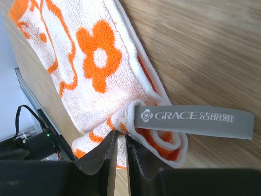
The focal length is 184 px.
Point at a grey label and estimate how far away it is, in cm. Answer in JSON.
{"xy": [194, 121], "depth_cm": 9.0}
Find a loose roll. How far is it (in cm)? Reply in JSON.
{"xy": [161, 136], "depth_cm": 12.0}
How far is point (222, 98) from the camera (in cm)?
8.6
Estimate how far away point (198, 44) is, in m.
0.085
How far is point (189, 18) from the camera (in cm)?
8.3
